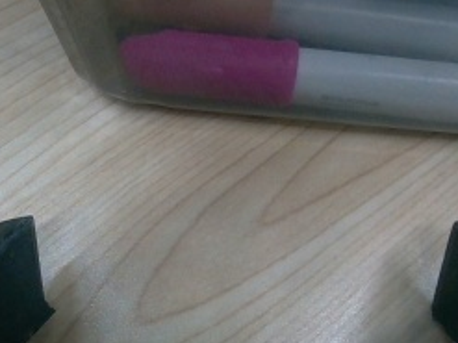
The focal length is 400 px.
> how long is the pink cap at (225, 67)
My estimate is 4 cm.
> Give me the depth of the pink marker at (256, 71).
I'd estimate 10 cm.
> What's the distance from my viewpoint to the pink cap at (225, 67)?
That's 10 cm.
